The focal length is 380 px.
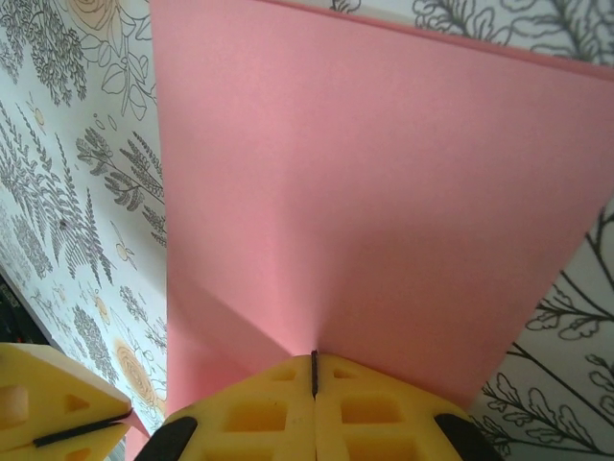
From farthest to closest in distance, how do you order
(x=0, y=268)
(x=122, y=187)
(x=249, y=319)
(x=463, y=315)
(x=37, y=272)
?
1. (x=0, y=268)
2. (x=37, y=272)
3. (x=122, y=187)
4. (x=249, y=319)
5. (x=463, y=315)

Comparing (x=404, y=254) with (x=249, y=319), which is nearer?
(x=404, y=254)

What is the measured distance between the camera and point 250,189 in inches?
3.45

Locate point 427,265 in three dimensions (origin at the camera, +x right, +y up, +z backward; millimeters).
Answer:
(21, -6, -65)

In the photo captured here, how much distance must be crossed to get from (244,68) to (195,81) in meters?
0.018

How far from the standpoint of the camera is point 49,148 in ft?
0.566

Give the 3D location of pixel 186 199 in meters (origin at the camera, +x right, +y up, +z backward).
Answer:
(-0.035, 0.009, -0.107)

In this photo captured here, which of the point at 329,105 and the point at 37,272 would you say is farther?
the point at 37,272

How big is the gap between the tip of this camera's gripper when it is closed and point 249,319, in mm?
24

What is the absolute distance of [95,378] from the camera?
0.112m

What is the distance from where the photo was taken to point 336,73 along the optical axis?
0.064 metres

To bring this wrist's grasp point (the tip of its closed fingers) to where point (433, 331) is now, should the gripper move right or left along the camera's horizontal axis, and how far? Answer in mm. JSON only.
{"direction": "right", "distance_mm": 22}

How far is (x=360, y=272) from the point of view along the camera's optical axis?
75mm

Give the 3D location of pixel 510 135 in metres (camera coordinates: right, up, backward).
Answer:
(0.027, 0.013, -0.050)

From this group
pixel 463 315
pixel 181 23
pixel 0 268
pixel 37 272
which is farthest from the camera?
pixel 0 268

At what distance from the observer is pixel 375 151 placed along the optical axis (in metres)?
0.064

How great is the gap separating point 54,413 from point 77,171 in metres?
0.102

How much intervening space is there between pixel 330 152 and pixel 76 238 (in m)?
0.176

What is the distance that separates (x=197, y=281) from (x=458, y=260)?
0.273 ft

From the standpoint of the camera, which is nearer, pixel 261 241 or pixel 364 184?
pixel 364 184

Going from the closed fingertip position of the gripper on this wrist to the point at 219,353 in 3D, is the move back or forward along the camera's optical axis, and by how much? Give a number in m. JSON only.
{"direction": "forward", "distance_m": 0.031}

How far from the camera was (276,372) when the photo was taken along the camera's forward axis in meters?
0.080

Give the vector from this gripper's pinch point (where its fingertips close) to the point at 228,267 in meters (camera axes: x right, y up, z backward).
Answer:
(-0.024, 0.025, -0.011)

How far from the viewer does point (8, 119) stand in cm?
19.9

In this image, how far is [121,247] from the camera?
0.512 ft

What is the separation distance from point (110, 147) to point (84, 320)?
16.3 centimetres

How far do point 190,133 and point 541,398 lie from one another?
9.3 cm
